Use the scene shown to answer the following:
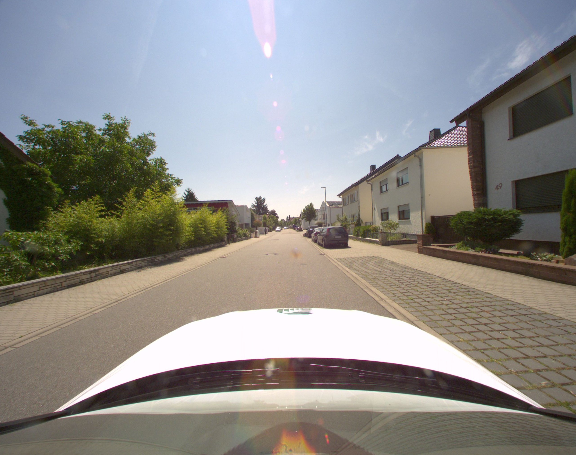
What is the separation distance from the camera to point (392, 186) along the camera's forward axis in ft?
63.3

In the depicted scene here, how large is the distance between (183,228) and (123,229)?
259 centimetres

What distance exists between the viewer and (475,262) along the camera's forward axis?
275 inches

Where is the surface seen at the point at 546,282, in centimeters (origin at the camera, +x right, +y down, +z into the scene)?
(606, 126, 500)

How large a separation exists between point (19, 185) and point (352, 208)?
99.8ft

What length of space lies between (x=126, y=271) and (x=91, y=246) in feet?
8.67

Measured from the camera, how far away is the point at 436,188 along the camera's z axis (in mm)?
14439

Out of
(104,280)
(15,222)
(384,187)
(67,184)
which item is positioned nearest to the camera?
(104,280)

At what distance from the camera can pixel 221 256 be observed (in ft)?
42.4

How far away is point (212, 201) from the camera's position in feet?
123

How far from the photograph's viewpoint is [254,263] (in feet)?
32.1

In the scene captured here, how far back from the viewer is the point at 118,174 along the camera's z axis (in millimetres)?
17260

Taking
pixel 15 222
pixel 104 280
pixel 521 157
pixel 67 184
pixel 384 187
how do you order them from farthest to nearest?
pixel 384 187
pixel 67 184
pixel 15 222
pixel 521 157
pixel 104 280

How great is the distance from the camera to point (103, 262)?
31.5ft

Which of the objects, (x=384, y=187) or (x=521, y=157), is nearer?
(x=521, y=157)

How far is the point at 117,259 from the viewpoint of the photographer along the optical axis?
996 centimetres

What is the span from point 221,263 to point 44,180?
8.34 metres

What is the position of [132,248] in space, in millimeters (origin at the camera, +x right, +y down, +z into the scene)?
(-7369, 987, 10429)

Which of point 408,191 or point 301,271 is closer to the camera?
point 301,271

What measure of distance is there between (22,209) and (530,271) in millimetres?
17479

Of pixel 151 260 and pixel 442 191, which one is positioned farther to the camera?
pixel 442 191

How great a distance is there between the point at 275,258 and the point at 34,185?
35.2 ft

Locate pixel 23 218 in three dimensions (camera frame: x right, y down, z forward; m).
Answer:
(-10.96, -0.35, 9.19)
